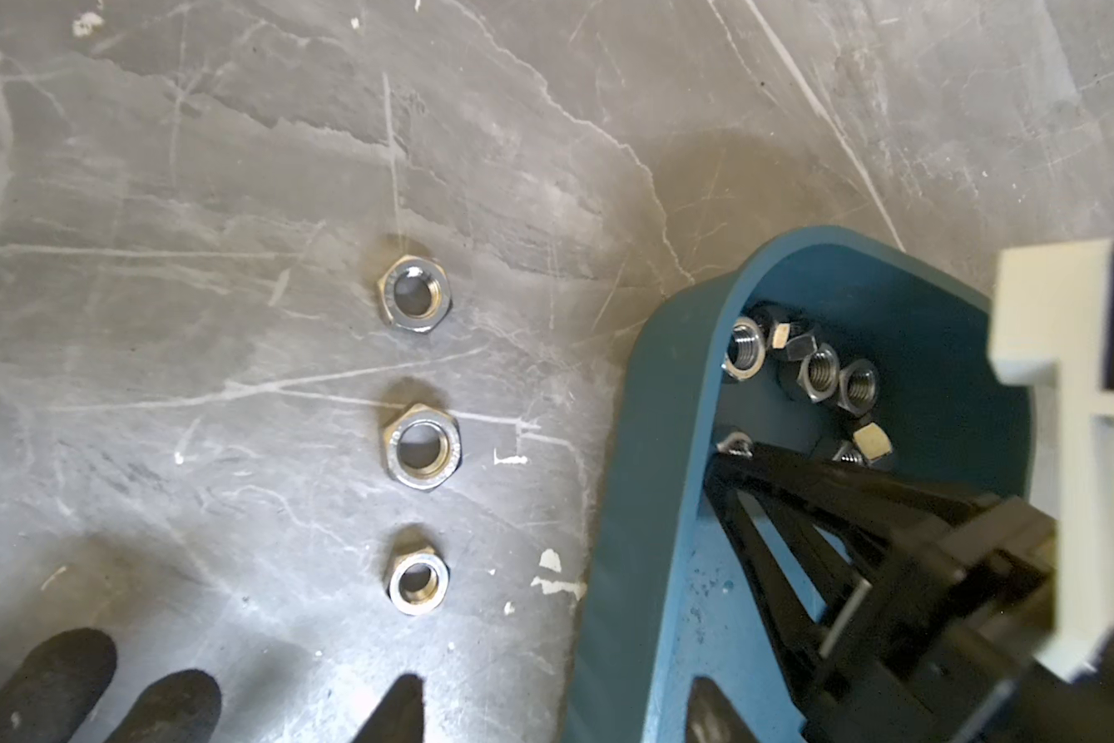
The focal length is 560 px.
* **the small hex nut at <411, 269> grip opening:** 0.022 metres
* **the small hex nut at <411, 269> camera depth:** 0.173 metres
